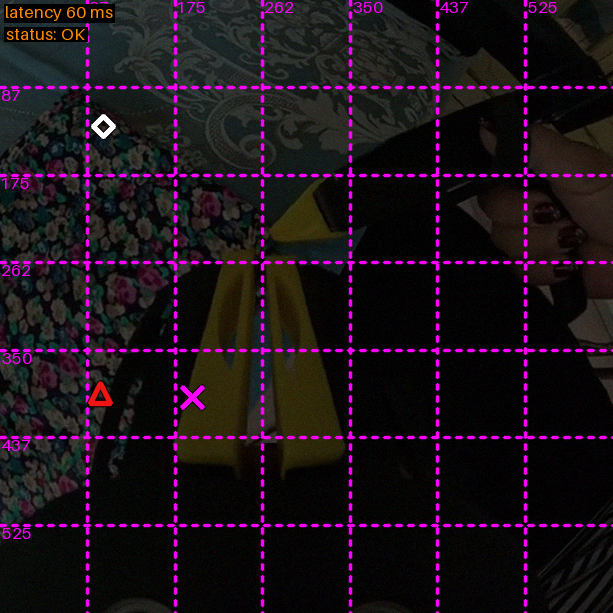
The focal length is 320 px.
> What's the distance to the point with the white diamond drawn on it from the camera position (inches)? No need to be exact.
7 in
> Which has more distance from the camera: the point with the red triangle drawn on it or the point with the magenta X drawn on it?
the point with the red triangle drawn on it
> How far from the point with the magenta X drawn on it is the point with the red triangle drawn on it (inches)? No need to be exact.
6 in
